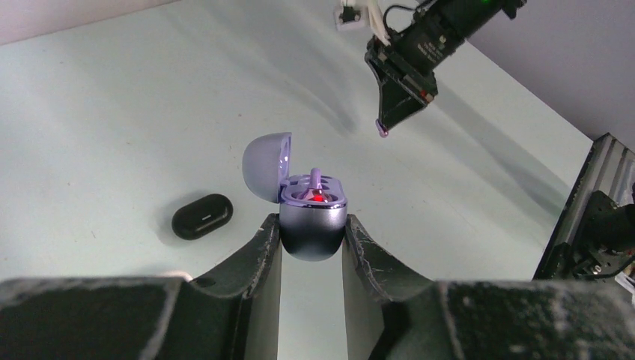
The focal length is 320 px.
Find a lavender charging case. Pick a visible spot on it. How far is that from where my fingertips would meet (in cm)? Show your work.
Where the fingertips would meet: at (316, 221), depth ~ 14.9 cm
Lavender charging case: at (309, 196), depth ~ 12.2 cm
Forward = object depth - fingertip depth = 12.2 - 14.9 = -2.7 cm
Right of the fingertips ~ -0.2 cm
Down from the fingertips ~ -1.3 cm
Straight-line distance = sqrt(forward**2 + right**2 + down**2) = sqrt((-2.7)**2 + (-0.2)**2 + (-1.3)**2) = 3.0 cm
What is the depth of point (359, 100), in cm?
54.3
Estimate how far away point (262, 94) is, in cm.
48.9
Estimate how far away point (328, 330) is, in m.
0.349
